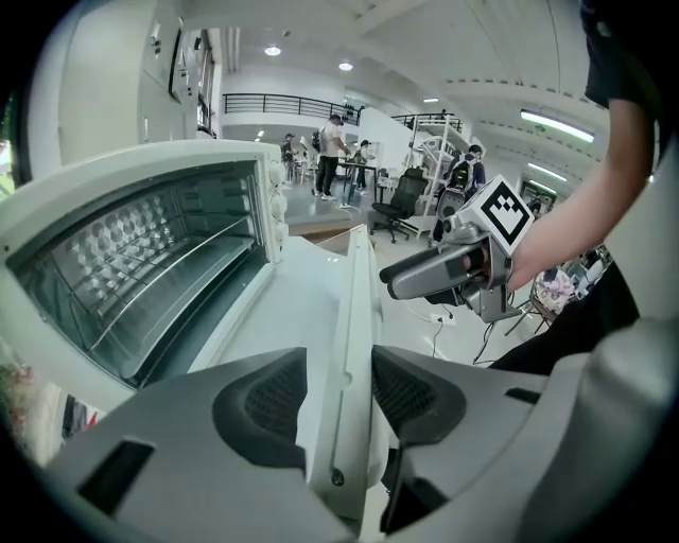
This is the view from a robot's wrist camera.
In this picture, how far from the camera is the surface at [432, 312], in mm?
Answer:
1214
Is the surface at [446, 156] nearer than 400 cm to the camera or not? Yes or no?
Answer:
yes
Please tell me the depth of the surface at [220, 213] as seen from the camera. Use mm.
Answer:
290
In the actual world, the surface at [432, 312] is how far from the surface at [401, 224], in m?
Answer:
1.957
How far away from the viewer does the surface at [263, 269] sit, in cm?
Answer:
33.0
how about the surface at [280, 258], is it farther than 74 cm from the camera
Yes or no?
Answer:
no
